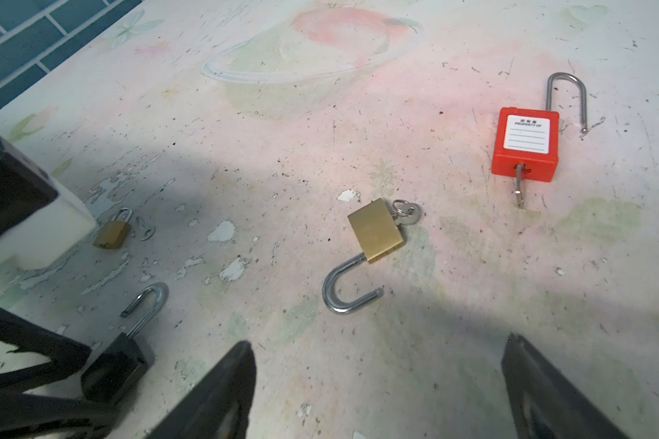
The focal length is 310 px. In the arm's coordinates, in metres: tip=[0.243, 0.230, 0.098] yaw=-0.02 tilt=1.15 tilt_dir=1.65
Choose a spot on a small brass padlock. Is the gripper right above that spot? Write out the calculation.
Small brass padlock: at (375, 224)
Spot straight below the gripper: (410, 389)
Offset right in the picture ≈ -0.016 m
Offset up in the picture ≈ 0.087 m
Picture right, in the arm's axes = (cos(yaw), sin(yaw)) = (cos(-0.02), sin(-0.02)) = (1.000, -0.020)
Picture up, in the arm's axes = (-sin(yaw), cos(yaw)) = (0.020, 1.000)
Move = offset right · picture right + offset up · picture up = -0.016 · (1.000, -0.020) + 0.087 · (0.020, 1.000) = (-0.014, 0.087) m
New position = tip + move = (0.243, 0.230) + (-0.014, 0.087) = (0.229, 0.317) m
Distance to move = √((-0.014)² + 0.087²) = 0.088 m
Lined up (within 0.02 m)? 0.088 ≥ 0.02, so no
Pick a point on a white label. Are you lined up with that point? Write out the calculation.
White label: at (528, 132)
Spot straight below the gripper: (410, 389)
Offset right in the picture ≈ 0.094 m
Offset up in the picture ≈ 0.135 m
Picture right, in the arm's axes = (cos(yaw), sin(yaw)) = (cos(-0.02), sin(-0.02)) = (1.000, -0.020)
Picture up, in the arm's axes = (-sin(yaw), cos(yaw)) = (0.020, 1.000)
Move = offset right · picture right + offset up · picture up = 0.094 · (1.000, -0.020) + 0.135 · (0.020, 1.000) = (0.097, 0.133) m
New position = tip + move = (0.243, 0.230) + (0.097, 0.133) = (0.340, 0.363) m
Distance to move = √(0.097² + 0.133²) = 0.165 m
Lined up (within 0.02 m)? 0.165 ≥ 0.02, so no
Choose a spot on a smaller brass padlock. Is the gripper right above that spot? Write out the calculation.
Smaller brass padlock: at (115, 231)
Spot straight below the gripper: (410, 389)
Offset right in the picture ≈ -0.234 m
Offset up in the picture ≈ 0.109 m
Picture right, in the arm's axes = (cos(yaw), sin(yaw)) = (cos(-0.02), sin(-0.02)) = (1.000, -0.020)
Picture up, in the arm's axes = (-sin(yaw), cos(yaw)) = (0.020, 1.000)
Move = offset right · picture right + offset up · picture up = -0.234 · (1.000, -0.020) + 0.109 · (0.020, 1.000) = (-0.232, 0.114) m
New position = tip + move = (0.243, 0.230) + (-0.232, 0.114) = (0.011, 0.344) m
Distance to move = √((-0.232)² + 0.114²) = 0.258 m
Lined up (within 0.02 m)? 0.258 ≥ 0.02, so no
